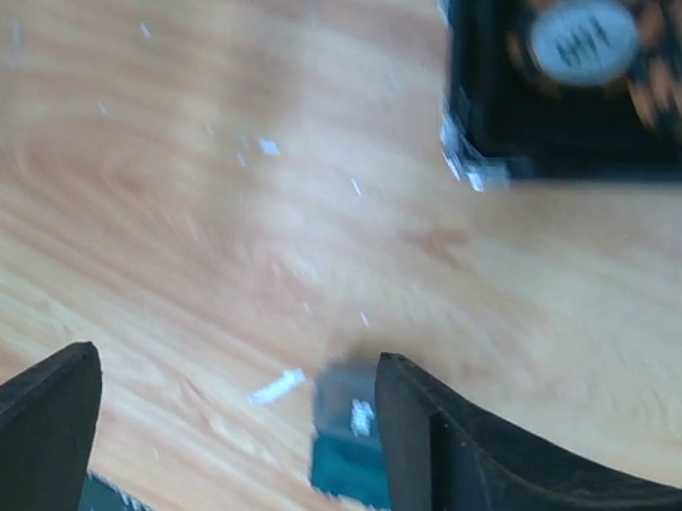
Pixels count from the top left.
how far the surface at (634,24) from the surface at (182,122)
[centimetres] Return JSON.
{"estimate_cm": 16}

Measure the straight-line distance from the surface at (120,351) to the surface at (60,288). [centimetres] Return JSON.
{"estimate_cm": 4}

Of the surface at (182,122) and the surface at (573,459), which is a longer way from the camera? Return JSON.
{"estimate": "surface at (182,122)"}

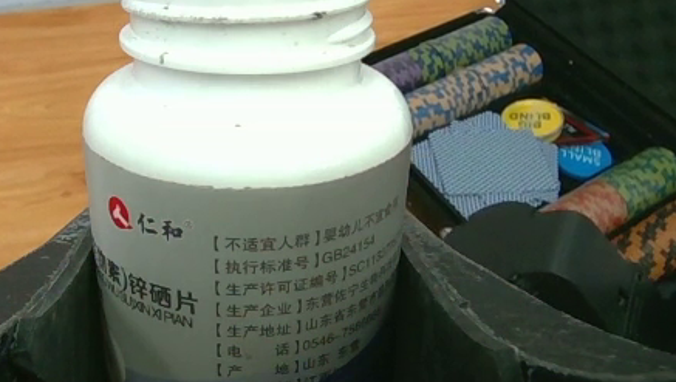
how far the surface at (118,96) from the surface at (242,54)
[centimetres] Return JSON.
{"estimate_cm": 2}

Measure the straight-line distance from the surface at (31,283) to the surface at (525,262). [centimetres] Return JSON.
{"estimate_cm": 23}

